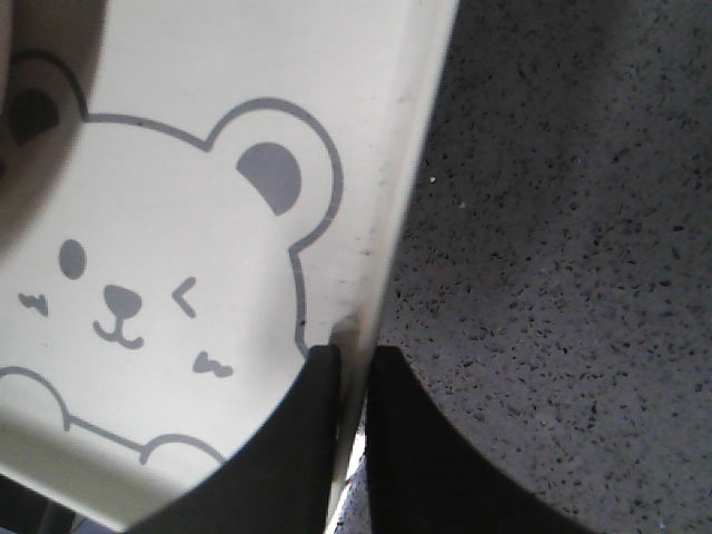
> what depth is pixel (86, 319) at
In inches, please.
5.6 in
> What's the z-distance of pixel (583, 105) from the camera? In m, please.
0.212 m
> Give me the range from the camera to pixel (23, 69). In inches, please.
5.4 in
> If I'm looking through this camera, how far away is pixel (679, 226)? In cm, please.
20.0 cm
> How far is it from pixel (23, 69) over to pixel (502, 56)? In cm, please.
16.7 cm
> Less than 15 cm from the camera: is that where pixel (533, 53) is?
no
